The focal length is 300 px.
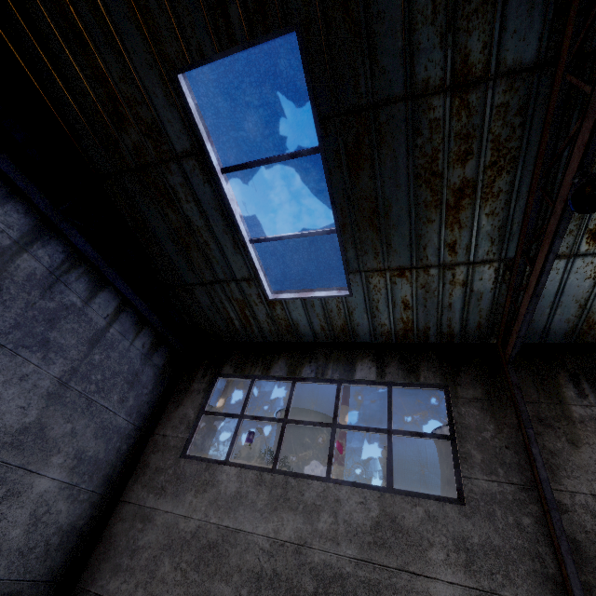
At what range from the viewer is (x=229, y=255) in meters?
6.46

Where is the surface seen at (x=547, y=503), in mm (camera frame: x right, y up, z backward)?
(3556, -2931, -4254)

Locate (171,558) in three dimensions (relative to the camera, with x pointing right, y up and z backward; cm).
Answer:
(-225, -464, -531)

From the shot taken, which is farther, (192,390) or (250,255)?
(192,390)

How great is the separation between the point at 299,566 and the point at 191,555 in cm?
199

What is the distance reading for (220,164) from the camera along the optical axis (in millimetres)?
5320

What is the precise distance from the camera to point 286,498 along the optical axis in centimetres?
545

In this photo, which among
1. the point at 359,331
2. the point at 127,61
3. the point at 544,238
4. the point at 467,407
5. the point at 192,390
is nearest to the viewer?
the point at 544,238

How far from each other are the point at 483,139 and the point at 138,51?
5.05m

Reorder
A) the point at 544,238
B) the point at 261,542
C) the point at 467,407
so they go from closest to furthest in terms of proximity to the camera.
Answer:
1. the point at 544,238
2. the point at 261,542
3. the point at 467,407

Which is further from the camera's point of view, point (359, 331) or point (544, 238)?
point (359, 331)

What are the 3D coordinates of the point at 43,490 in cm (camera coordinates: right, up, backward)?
(-443, -334, -518)

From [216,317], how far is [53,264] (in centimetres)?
359

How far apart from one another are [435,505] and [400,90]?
243 inches

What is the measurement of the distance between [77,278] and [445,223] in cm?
692

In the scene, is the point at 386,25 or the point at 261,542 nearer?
the point at 386,25

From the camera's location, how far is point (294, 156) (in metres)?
4.86

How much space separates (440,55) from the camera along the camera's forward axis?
3609 mm

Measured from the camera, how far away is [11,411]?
15.8 ft

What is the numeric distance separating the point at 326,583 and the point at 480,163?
6.62 m

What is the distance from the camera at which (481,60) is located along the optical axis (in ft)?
11.7

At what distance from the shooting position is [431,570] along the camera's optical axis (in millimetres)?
4297

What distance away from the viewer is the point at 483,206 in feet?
15.2
